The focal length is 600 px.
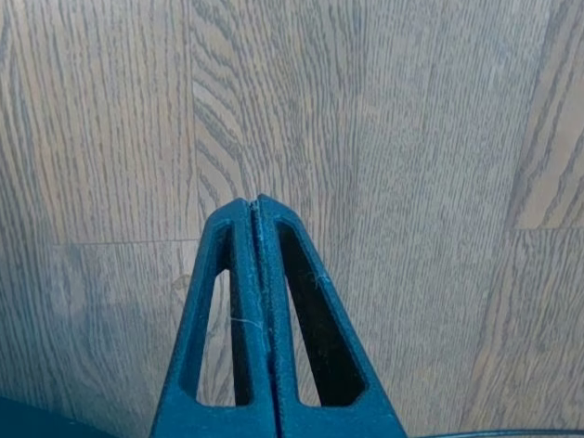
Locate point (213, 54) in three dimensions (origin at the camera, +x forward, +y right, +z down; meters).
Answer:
(0.428, -0.058, -0.117)

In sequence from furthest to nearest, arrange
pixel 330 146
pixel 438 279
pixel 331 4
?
pixel 438 279 → pixel 330 146 → pixel 331 4

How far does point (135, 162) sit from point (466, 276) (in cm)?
29.1

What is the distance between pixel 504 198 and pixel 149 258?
0.952ft

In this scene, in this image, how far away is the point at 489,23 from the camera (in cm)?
44.3

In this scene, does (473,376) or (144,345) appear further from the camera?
(473,376)

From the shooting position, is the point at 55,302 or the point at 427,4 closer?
the point at 427,4

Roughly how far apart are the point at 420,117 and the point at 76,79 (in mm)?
255

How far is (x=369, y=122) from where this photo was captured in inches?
18.19

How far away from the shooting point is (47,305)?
0.500 m

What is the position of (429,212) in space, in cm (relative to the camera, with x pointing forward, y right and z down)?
(49.8, 10.7, -0.4)

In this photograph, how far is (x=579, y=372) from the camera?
1.936 feet

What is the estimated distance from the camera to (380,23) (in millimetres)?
433

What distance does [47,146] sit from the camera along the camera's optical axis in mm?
441

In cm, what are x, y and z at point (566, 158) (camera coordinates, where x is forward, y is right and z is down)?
(49.4, 20.7, -4.5)

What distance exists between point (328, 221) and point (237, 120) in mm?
112

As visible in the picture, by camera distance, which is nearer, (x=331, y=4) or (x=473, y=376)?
(x=331, y=4)

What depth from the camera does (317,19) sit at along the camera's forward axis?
42.7cm

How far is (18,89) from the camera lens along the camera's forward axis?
42.1 centimetres

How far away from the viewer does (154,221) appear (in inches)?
18.80

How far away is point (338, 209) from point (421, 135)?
84mm

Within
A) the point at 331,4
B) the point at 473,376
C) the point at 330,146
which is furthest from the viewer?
the point at 473,376

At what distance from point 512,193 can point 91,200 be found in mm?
335
